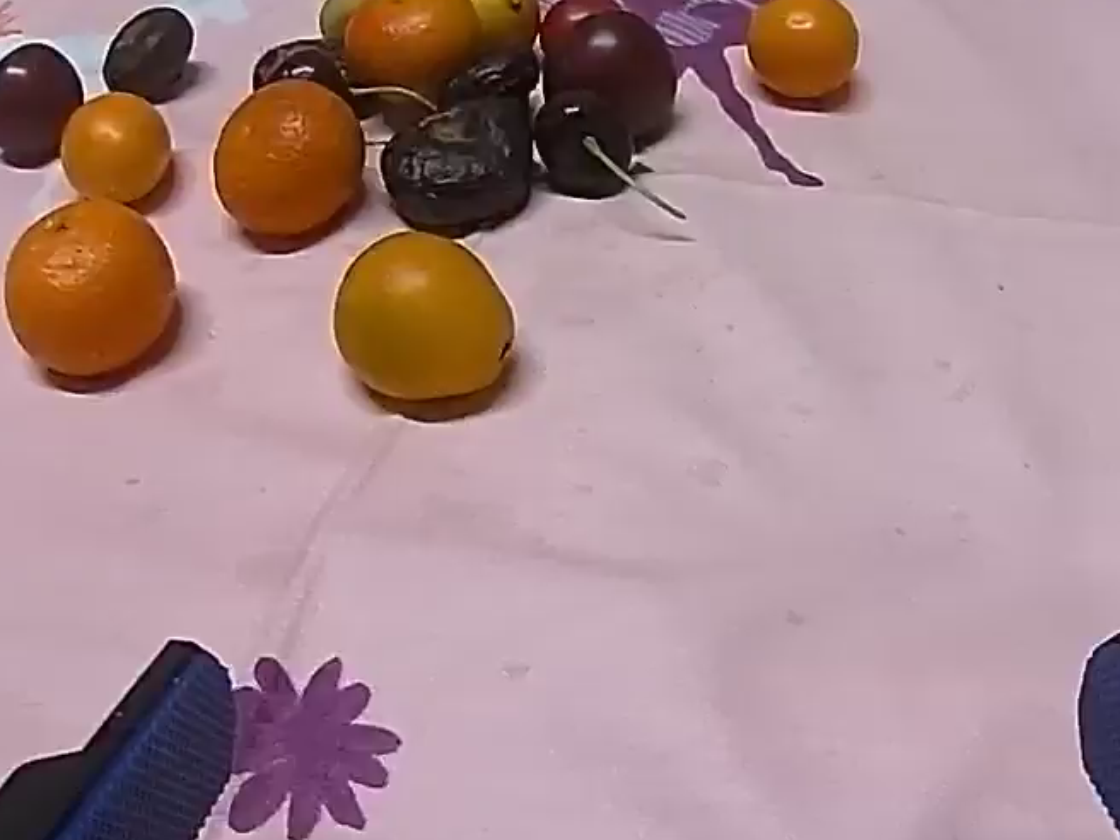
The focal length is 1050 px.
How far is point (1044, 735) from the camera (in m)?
0.16
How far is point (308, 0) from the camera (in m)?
0.40
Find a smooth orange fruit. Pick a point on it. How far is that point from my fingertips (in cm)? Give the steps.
Where the fingertips would meet: pixel (671, 641), depth ≈ 12.9 cm
Smooth orange fruit: pixel (803, 33), depth ≈ 33.1 cm
Forward = object depth - fingertip depth = 33.1 - 12.9 = 20.2 cm
Right of the fingertips ≈ 4.5 cm
Down from the fingertips ≈ -14.0 cm
Total distance = √(forward² + right² + down²) = √(20.2² + 4.5² + (-14.0)²) = 25.0 cm
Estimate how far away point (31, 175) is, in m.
0.30
